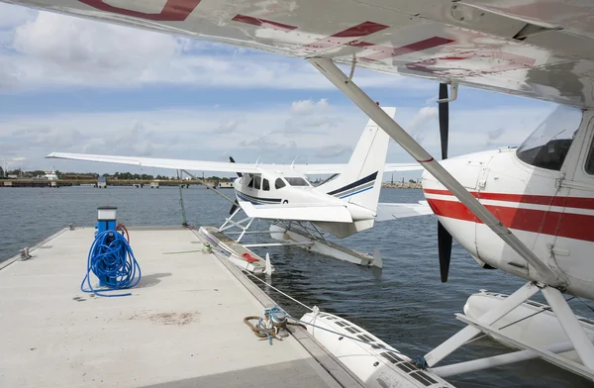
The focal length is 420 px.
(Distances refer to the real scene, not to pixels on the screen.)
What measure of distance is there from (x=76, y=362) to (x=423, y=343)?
560cm

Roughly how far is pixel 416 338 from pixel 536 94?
5.14m

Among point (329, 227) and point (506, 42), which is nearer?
point (506, 42)

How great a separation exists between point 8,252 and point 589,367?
19.8 m

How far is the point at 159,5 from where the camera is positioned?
210 centimetres

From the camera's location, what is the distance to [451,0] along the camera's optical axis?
1.99 m

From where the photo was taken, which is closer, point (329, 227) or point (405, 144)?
point (405, 144)

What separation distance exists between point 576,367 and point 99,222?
748 centimetres

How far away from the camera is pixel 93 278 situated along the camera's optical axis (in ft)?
25.4

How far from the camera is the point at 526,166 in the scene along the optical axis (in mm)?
4391

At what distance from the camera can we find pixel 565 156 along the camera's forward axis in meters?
4.11

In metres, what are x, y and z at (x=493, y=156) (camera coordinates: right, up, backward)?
(2.24, 0.42, -4.80)

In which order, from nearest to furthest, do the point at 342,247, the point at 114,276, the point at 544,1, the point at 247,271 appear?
the point at 544,1 → the point at 114,276 → the point at 247,271 → the point at 342,247

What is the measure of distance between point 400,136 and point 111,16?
245cm

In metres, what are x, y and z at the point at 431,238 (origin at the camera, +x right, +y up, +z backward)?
(7.51, -2.47, -23.59)

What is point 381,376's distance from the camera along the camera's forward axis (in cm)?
475

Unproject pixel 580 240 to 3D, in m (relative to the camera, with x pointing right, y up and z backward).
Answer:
(2.62, -0.42, -3.89)

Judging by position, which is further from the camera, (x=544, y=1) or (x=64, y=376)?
(x=64, y=376)

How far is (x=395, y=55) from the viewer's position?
10.2 ft

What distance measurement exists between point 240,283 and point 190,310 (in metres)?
1.66

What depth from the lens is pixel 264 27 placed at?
247 centimetres

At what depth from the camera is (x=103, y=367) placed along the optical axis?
4.13m

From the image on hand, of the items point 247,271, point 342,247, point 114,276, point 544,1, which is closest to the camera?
point 544,1
